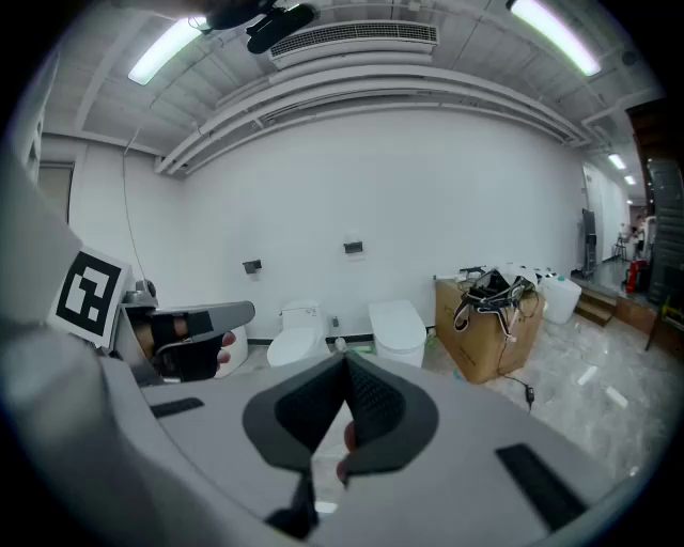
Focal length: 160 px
real distance the toilet located at <299, 338> to the spot at pixel <356, 219> - 4ft
Euclidean the spot at pixel <447, 189>–the spot at pixel <227, 308> - 6ft
direct distance the spot at pixel <416, 149>–the spot at pixel <362, 332> - 7ft
the spot at pixel <206, 234>–the spot at pixel <439, 228> distance - 9ft
